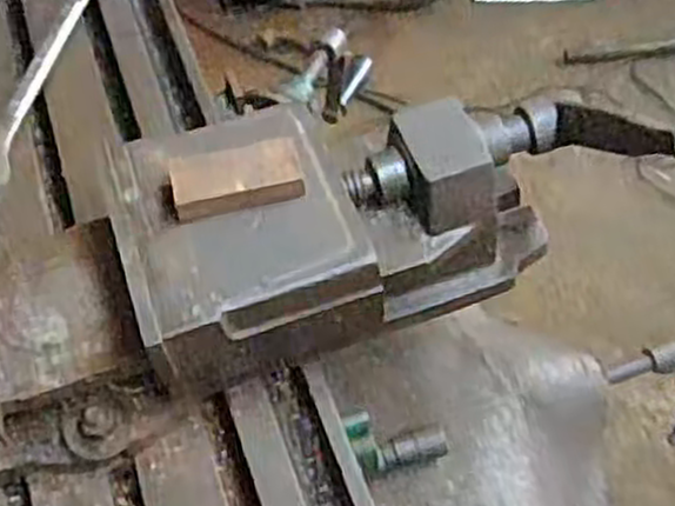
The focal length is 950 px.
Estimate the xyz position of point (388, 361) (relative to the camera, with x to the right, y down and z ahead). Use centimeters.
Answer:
(4.1, 8.8, 77.0)

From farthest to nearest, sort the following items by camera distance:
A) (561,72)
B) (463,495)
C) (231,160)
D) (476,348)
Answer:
(561,72) > (476,348) > (463,495) > (231,160)

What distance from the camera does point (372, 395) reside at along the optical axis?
0.75m

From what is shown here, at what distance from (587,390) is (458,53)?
52.90 inches

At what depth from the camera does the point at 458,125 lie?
1.831ft

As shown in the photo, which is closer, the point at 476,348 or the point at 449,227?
the point at 449,227

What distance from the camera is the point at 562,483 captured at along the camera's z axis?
77.7 cm

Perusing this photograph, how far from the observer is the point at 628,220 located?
1.72 metres

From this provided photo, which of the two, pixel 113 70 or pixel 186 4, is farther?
pixel 186 4

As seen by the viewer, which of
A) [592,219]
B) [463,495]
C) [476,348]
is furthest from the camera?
[592,219]

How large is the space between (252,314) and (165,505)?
128mm

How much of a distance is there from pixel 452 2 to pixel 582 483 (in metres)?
1.49

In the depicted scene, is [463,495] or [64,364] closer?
[64,364]

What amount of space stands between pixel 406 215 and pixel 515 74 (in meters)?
1.50

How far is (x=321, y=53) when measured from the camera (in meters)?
0.92

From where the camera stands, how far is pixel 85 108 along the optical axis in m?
0.74

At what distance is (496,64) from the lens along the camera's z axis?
2.02 meters

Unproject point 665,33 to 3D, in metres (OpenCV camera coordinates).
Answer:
(0.691, -0.463, 2.008)

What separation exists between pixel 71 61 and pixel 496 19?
1461mm

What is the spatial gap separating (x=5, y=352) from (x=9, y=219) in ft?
0.56

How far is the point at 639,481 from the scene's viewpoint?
1460 mm

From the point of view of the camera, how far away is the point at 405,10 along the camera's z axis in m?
2.10

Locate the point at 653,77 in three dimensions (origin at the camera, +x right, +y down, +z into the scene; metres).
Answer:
(0.645, -0.359, 1.946)
